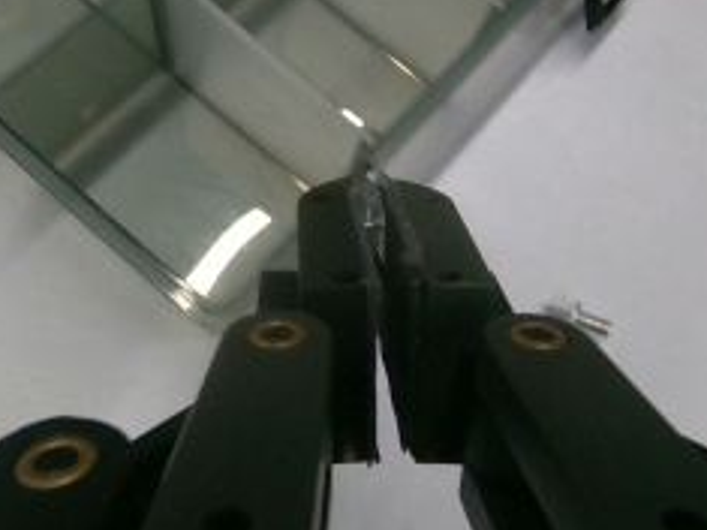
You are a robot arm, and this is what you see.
| true distance the spot at 359,305 to the box near 191,70 | 0.114 metres |
| true distance the spot at 699,347 to the spot at 284,302 | 0.142 metres |
| true distance the spot at 163,134 to the spot at 40,320 | 0.058 metres |
| true distance the spot at 479,438 to the spot at 109,438 | 0.044 metres |
| the box near 191,70 camera distance | 0.172 metres |
